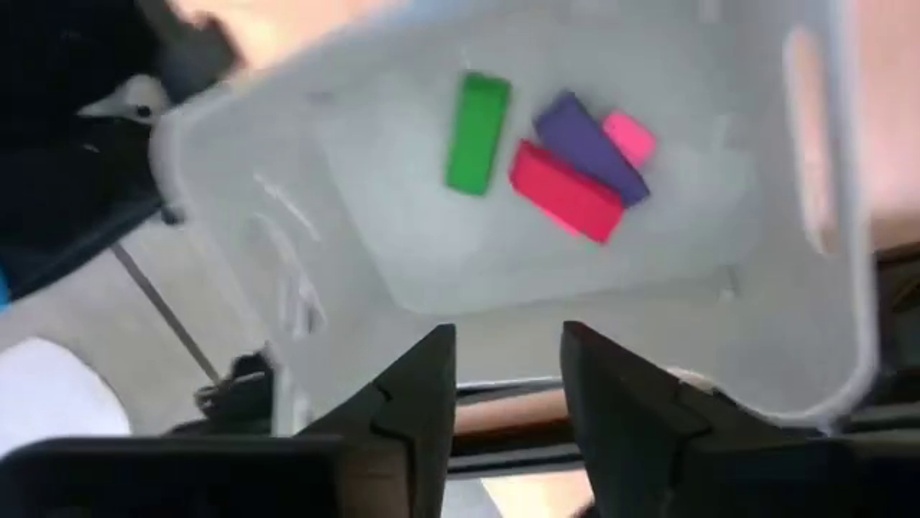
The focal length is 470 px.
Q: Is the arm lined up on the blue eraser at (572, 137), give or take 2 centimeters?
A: no
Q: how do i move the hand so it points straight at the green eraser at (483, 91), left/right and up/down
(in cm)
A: left 0.2 centimeters; up 5.4 centimeters
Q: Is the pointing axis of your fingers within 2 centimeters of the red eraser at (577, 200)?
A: no
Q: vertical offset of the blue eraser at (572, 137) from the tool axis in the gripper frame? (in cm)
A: up 3.8 centimeters
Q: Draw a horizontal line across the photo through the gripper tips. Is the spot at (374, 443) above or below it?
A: below
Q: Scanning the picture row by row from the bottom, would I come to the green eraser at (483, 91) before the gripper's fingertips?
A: no
